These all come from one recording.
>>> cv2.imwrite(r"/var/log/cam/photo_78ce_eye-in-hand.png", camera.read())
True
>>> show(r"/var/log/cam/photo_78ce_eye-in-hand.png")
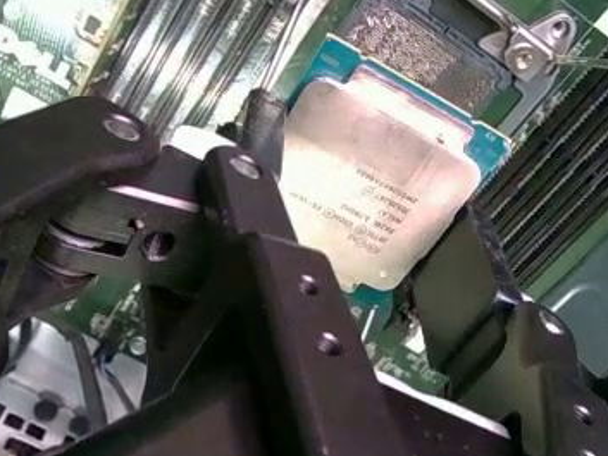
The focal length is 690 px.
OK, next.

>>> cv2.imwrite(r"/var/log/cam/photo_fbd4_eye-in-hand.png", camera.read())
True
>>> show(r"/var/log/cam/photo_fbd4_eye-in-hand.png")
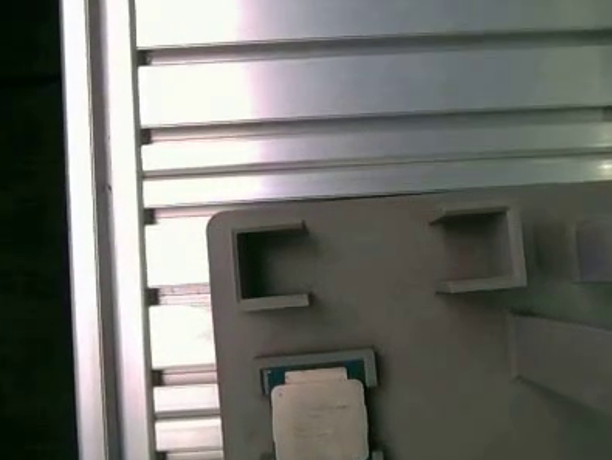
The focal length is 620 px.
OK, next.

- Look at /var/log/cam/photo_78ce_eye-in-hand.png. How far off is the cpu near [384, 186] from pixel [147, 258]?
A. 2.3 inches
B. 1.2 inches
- A.
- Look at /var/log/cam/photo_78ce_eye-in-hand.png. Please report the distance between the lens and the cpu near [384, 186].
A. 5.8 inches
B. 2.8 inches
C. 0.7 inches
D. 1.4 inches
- A.
